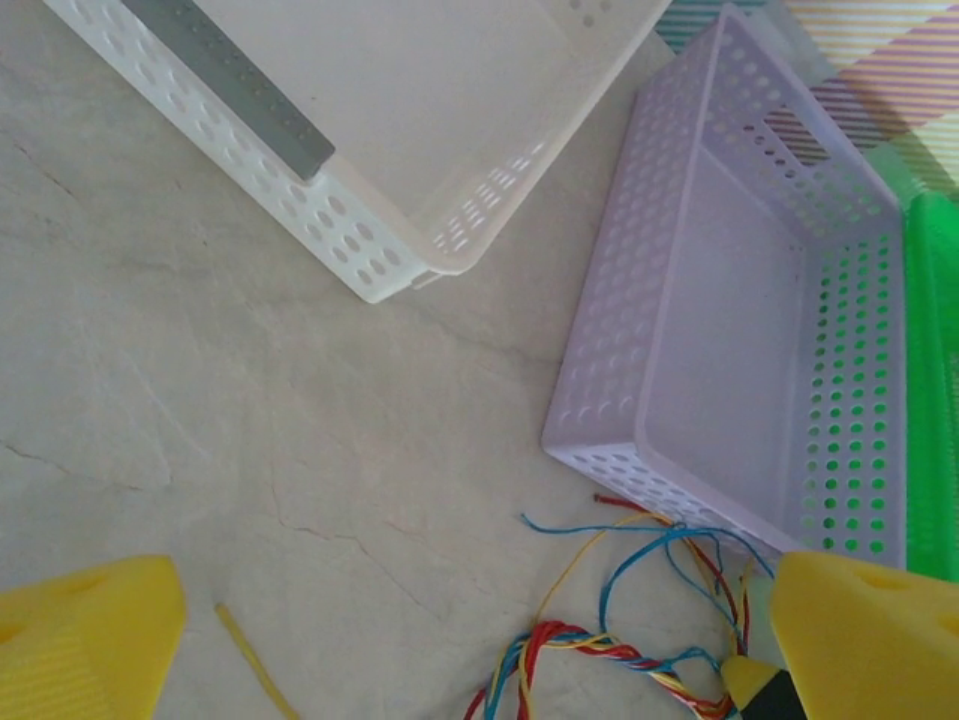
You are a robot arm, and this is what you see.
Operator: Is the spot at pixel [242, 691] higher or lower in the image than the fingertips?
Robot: lower
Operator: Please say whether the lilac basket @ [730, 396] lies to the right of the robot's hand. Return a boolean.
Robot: true
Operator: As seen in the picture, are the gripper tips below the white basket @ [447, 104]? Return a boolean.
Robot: true
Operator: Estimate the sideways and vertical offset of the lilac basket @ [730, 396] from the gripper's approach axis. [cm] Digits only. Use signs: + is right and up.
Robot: (19.4, -14.4)
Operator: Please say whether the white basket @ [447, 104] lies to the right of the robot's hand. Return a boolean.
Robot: false
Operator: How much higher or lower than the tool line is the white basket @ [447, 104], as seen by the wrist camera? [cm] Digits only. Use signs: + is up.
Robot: 5.7
